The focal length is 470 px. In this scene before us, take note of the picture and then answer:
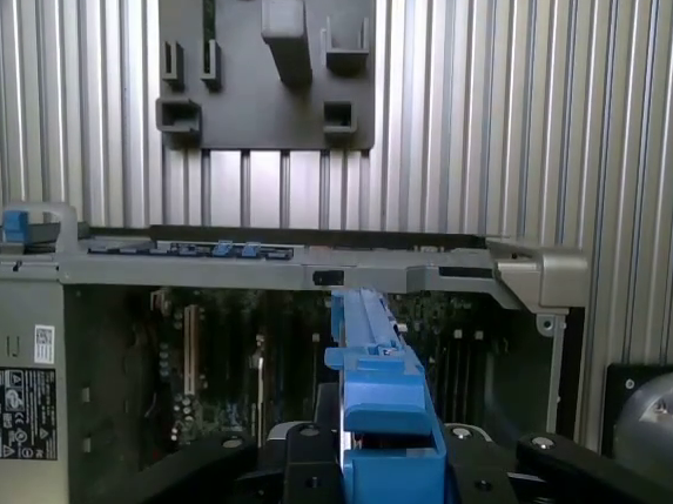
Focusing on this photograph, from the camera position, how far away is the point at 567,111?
1.520 feet

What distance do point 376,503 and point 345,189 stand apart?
0.38 metres

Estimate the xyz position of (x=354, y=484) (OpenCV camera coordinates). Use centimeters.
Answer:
(0.4, 5.0, 9.9)

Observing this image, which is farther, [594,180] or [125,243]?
[594,180]

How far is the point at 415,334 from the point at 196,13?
1.215ft

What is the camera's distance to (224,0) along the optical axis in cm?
44.0

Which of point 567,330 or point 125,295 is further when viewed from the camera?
point 125,295

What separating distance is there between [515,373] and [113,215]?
1.314 ft

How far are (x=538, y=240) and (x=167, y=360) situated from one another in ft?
1.26

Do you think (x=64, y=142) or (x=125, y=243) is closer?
(x=125, y=243)

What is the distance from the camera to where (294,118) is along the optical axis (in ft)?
1.47

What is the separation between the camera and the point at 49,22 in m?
0.44

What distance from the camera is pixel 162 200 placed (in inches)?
17.88

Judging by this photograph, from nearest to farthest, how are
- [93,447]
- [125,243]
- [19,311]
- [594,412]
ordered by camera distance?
[19,311]
[93,447]
[125,243]
[594,412]

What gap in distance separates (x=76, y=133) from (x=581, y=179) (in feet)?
1.64

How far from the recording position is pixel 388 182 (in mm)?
460

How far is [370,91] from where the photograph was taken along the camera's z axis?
452 millimetres

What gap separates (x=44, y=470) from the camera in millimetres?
307

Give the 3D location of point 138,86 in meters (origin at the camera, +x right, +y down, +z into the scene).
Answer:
(-0.193, -0.161, 0.448)

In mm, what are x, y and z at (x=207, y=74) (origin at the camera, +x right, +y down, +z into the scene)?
(-118, -162, 424)

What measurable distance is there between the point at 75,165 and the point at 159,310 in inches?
6.52

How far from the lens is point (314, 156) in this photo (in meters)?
0.46

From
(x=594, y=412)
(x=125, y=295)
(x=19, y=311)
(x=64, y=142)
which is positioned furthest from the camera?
(x=594, y=412)
